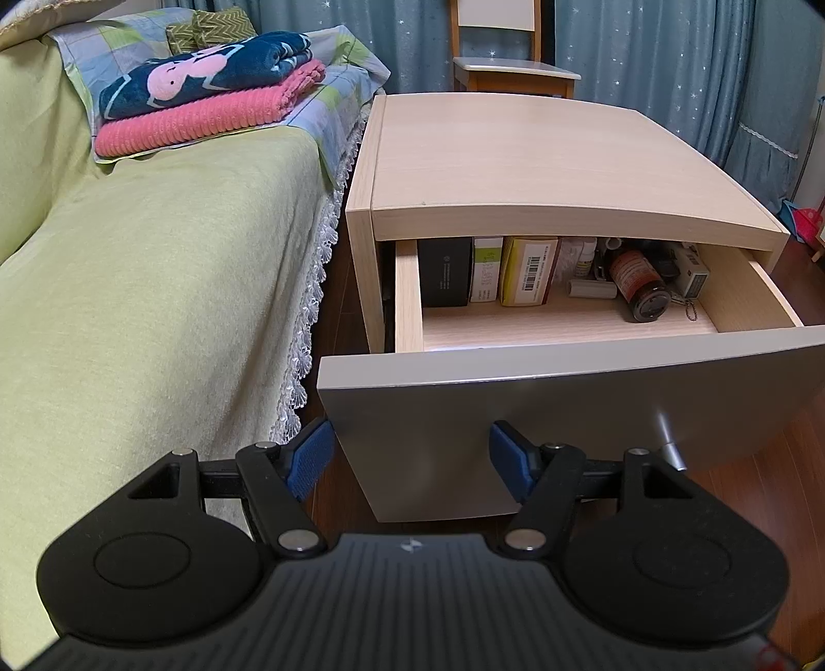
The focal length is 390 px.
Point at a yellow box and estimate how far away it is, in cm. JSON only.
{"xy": [531, 278], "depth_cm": 30.7}
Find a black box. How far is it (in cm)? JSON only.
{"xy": [444, 271], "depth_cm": 31.4}
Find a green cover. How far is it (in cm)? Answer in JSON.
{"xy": [129, 309], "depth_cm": 25.6}
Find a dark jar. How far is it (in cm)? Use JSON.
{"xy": [640, 288], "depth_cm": 29.3}
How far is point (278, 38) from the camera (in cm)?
60.0
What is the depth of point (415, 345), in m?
0.189
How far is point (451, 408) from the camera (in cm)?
13.0
